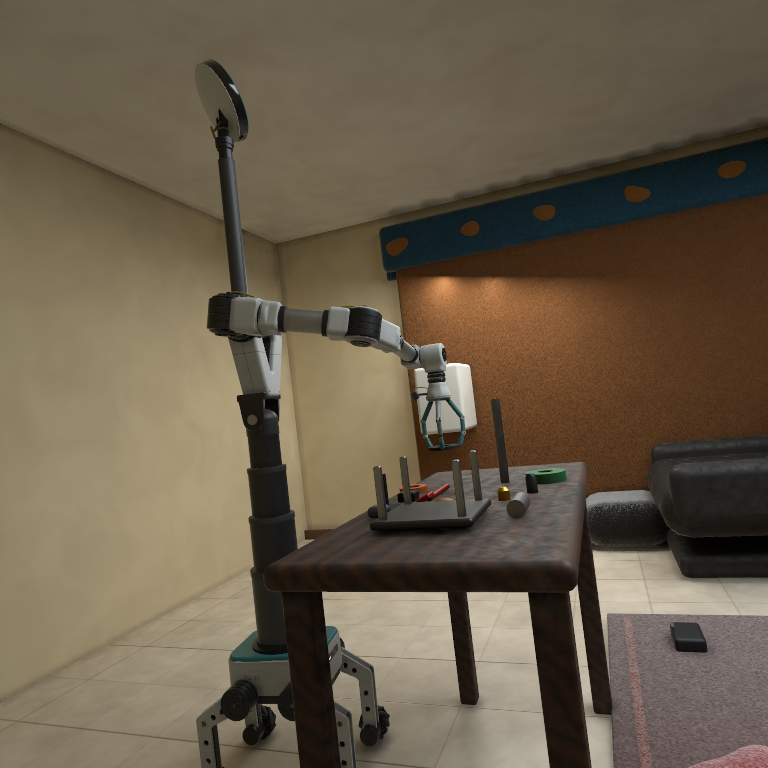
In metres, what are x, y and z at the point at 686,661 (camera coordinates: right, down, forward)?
(1.118, 1.026, 2.116)

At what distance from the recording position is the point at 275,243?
5259 millimetres

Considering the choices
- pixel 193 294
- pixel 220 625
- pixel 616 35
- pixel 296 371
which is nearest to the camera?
pixel 616 35

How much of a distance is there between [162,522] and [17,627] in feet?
3.272

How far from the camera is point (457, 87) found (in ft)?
9.813

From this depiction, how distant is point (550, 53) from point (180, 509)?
131.24 inches

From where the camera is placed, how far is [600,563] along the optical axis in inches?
136.02

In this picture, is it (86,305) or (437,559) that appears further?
(86,305)

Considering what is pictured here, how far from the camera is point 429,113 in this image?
3.226m

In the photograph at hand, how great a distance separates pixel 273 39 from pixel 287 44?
68 millimetres

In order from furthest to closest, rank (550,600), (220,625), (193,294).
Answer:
1. (193,294)
2. (220,625)
3. (550,600)

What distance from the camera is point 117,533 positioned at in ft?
10.466

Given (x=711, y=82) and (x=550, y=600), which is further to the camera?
(x=711, y=82)

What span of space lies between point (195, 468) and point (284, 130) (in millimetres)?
2214

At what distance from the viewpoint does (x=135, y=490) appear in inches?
131.85

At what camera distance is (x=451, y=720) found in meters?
1.946

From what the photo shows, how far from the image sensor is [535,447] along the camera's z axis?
4.335 m

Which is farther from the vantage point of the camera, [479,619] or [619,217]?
[619,217]

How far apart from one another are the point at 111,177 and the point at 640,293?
358.8 cm

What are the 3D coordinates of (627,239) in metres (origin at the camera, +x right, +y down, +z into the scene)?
(1.749, -1.038, 4.111)

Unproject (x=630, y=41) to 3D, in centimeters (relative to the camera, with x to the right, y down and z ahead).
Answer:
(119.0, -165.3, 276.2)

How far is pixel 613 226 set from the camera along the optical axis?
414.3 centimetres

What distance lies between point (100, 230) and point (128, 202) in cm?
34.3
